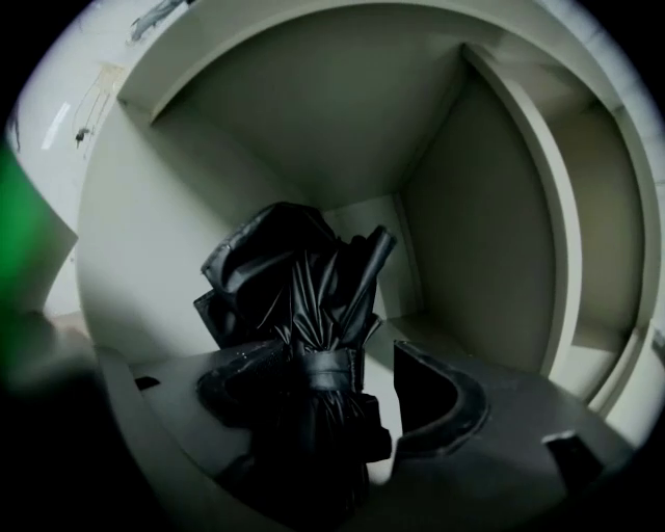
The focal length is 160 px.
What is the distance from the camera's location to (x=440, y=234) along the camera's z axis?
19.6 cm

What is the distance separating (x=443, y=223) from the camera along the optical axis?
0.593 feet

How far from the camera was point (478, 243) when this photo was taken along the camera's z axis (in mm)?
119

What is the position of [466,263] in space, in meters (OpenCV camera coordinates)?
(0.151, 0.000, 0.149)

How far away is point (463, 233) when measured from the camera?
141 mm

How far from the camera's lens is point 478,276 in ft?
0.419

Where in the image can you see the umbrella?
[296, 302]

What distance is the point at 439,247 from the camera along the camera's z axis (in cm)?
20.9

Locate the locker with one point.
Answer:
(488, 238)

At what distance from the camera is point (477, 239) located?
11.9cm

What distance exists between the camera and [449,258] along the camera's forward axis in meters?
0.186
